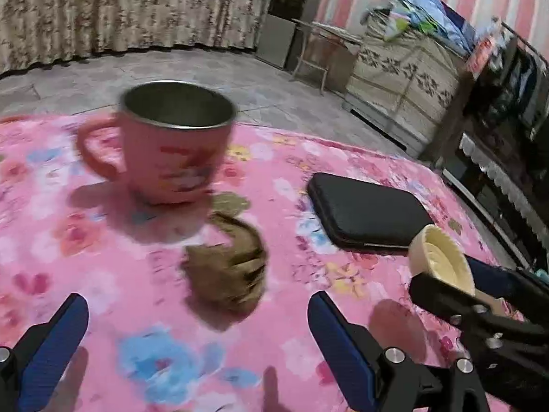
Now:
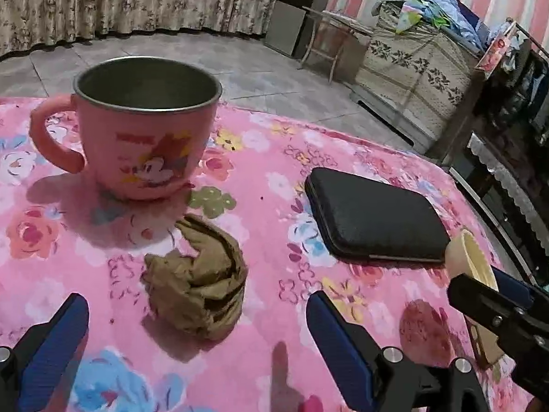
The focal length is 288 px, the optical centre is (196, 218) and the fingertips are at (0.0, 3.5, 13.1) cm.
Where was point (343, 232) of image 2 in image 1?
[342, 225]
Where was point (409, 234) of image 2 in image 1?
[400, 226]
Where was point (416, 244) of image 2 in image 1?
[407, 234]
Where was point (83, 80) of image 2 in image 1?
[126, 101]
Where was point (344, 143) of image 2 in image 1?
[339, 151]
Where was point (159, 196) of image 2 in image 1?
[187, 200]
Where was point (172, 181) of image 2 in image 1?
[199, 187]
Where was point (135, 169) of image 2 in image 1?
[172, 176]
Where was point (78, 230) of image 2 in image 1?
[120, 229]
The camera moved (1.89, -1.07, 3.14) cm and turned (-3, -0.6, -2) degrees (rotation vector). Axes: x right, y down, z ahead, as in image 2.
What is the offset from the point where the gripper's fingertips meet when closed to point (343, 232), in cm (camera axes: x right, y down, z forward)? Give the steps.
Same point in image 1: (342, 225)
Lens distortion: significant, but it mostly cancels in the depth
With the camera's turn undone = (342, 225) rotated by (3, 0.6, 2) degrees = (346, 215)
Shift in y = 215 - 232 = -17 px
Pixels from centre = 215 - 218 = -3 px
Depth = (focal length · move down - pixels from centre · move ahead) / shift = (288 · (-1.07) - (-3) · 3.14) / (-17) = (-308.16 - (-9.42)) / (-17) = -298.74 / (-17) = 17.6 cm
Right of the camera ≈ 10.0 cm
Down from the camera ≈ 0.9 cm
Offset = (right, down, depth) - fingertips = (10.0, 0.9, 17.6) - (0.0, 3.5, 13.1) = (10.0, -2.6, 4.5) cm
Between the fingers? no
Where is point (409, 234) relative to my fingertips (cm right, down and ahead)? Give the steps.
Same point in image 1: (400, 226)
Lens distortion: significant, but it mostly cancels in the depth
With the camera's turn undone = (400, 226) rotated by (3, 0.6, 2) degrees = (404, 218)
Shift in y = 218 - 234 = -16 px
Pixels from centre = 218 - 218 = 0 px
Depth = (focal length · move down - pixels from centre · move ahead) / shift = (288 · (-1.07) - 0 · 3.14) / (-16) = (-308.16 - 0) / (-16) = -308.16 / (-16) = 19.3 cm
Right of the camera ≈ 18.0 cm
Down from the camera ≈ 1.3 cm
Offset = (right, down, depth) - fingertips = (18.0, 1.3, 19.3) - (0.0, 3.5, 13.1) = (18.0, -2.2, 6.2) cm
Between the fingers? no
